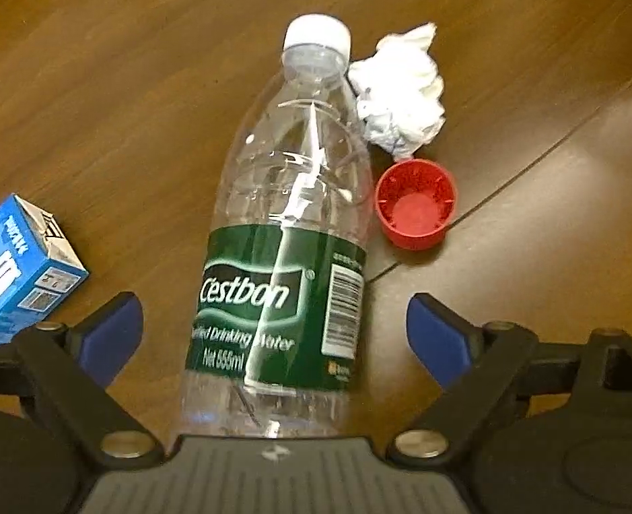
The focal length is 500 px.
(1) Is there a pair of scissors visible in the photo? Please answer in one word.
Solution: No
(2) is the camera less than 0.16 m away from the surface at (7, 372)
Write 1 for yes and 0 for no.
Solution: 1
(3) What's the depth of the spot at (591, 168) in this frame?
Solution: Roughly 0.225 m from the viewpoint.
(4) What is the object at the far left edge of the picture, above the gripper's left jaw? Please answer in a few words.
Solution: A small blue and white box
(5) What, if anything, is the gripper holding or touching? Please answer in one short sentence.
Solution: The gripper does not appear to be holding anything, as its jaws are open on either side of a plastic bottle.
